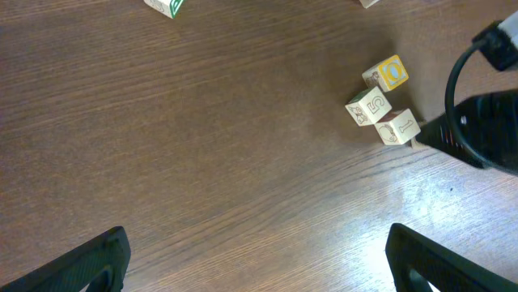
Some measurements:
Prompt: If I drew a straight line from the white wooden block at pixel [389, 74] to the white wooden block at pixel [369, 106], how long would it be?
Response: Best guess: 2 in.

